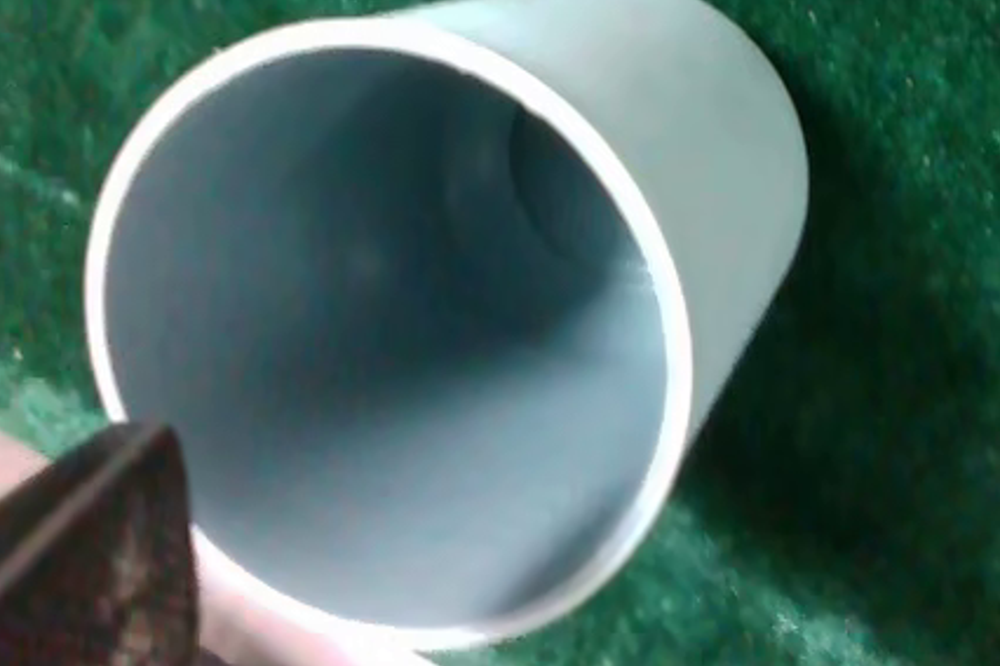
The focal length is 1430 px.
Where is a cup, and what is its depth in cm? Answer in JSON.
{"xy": [416, 336], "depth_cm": 22.8}
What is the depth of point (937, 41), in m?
0.240
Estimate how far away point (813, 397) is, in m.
0.260
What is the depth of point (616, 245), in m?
0.261
